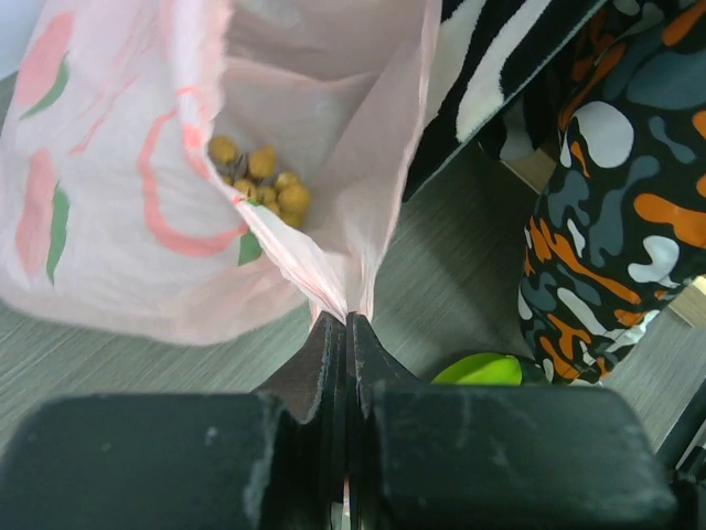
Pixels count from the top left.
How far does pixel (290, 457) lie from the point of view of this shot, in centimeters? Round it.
approx. 4 centimeters

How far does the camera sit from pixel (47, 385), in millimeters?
approx. 346 millimeters

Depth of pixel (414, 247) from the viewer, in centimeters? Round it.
approx. 44 centimeters

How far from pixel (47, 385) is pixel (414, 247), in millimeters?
approx. 342 millimeters

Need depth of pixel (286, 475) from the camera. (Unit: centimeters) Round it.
approx. 4 centimeters

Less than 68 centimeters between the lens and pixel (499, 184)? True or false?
true

